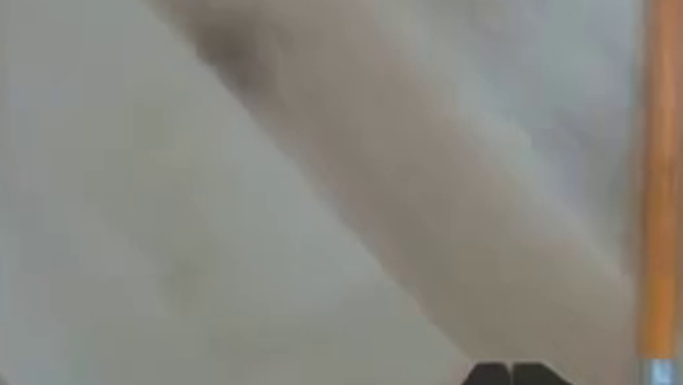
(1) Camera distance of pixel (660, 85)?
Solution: 19.9 cm, roughly.
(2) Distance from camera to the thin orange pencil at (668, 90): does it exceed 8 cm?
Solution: yes
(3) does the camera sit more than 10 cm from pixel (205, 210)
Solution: yes
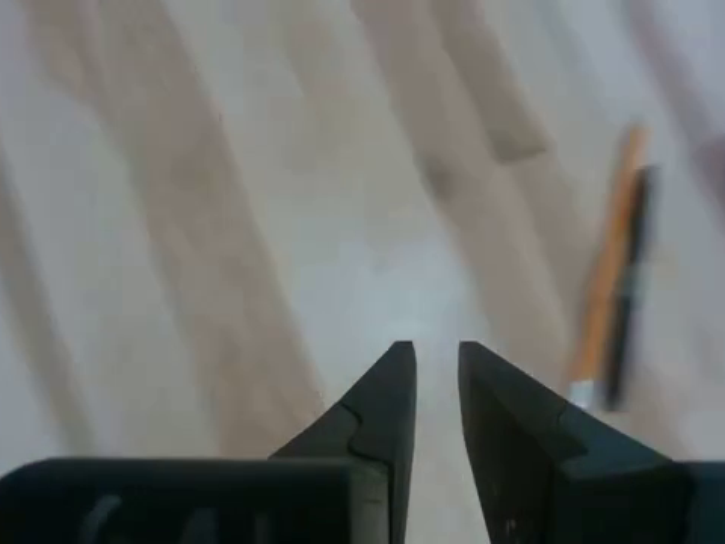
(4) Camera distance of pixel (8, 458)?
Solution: 19.1 cm, roughly.
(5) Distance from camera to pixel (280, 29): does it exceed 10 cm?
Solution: yes
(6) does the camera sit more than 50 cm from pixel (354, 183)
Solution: no
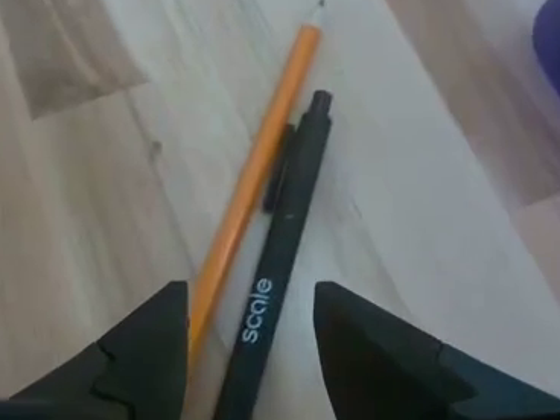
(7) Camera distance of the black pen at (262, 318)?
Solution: 13.7 cm, roughly.
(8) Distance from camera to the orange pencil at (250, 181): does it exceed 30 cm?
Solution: no
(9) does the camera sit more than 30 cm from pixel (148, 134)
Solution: no
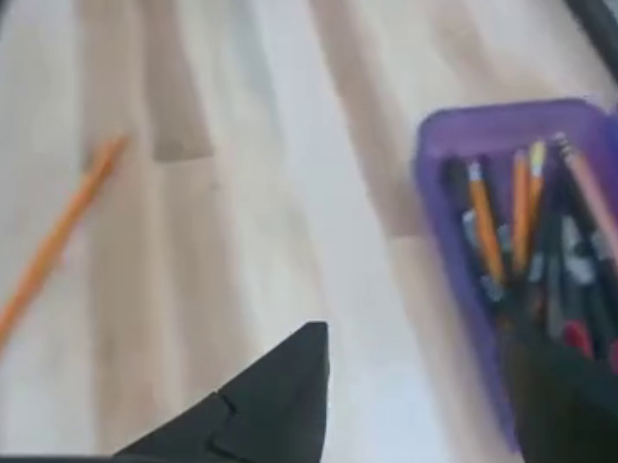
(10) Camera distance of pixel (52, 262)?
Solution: 33.7 cm, roughly.
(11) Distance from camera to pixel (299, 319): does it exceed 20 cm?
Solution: yes
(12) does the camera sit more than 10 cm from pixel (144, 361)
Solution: yes
